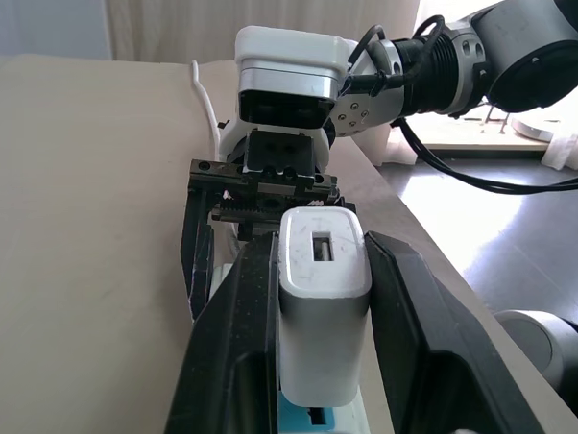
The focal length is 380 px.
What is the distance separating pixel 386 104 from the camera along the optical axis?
27.8cm

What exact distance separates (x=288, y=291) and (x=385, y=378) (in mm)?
27

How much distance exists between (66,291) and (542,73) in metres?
0.323

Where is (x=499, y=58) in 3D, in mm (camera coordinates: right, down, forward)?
(141, -107, 253)

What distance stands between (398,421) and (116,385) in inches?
5.23

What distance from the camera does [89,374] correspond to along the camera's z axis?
161 mm

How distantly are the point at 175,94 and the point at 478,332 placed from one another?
45.2 centimetres

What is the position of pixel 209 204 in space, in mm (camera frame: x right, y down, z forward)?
(-39, -6, 186)

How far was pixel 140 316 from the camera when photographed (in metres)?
0.187

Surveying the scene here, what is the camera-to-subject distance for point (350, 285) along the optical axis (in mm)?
86

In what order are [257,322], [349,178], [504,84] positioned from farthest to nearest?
[349,178]
[504,84]
[257,322]

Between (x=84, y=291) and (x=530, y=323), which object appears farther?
(x=530, y=323)

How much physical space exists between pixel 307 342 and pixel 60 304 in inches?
6.07

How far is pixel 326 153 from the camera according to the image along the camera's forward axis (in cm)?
21.1

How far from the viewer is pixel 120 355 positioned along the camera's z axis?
17.0cm

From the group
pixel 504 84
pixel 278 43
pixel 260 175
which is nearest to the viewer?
pixel 278 43

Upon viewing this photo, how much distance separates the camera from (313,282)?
8.6 cm

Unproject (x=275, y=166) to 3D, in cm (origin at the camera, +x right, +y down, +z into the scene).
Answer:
(-0.7, -2.4, 18.0)

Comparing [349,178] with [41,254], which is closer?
[41,254]

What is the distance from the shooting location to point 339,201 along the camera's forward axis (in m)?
0.198

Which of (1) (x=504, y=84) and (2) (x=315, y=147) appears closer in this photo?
(2) (x=315, y=147)

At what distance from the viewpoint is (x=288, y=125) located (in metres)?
0.179

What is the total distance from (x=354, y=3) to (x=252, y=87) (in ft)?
4.828
